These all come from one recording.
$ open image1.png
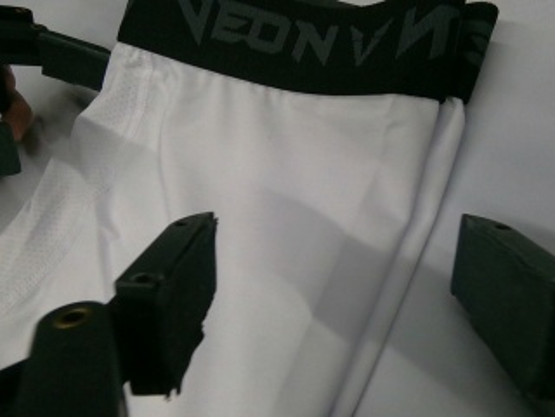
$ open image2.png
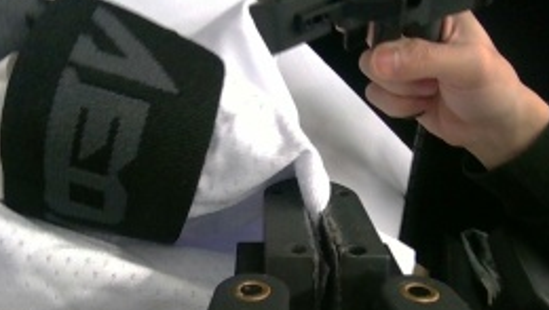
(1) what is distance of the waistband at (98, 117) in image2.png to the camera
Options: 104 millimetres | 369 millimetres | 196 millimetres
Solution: 104 millimetres
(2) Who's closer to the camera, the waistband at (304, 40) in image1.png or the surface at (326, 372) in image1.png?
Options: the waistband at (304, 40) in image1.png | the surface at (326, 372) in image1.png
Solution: the surface at (326, 372) in image1.png
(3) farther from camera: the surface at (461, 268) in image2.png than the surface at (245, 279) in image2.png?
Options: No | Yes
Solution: Yes
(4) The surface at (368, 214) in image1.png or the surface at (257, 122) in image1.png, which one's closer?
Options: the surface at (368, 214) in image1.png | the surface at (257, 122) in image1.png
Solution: the surface at (368, 214) in image1.png
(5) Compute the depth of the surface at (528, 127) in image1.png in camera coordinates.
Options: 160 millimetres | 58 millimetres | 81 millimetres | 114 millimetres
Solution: 114 millimetres
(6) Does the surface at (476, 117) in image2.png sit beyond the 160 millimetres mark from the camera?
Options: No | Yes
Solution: Yes
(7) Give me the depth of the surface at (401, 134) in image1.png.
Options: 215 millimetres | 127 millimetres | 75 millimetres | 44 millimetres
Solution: 127 millimetres
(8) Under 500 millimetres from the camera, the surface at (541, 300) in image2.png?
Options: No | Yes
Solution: Yes
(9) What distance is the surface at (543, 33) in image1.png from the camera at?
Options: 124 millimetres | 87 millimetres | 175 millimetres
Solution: 124 millimetres
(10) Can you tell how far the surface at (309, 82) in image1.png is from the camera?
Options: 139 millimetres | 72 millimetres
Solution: 139 millimetres
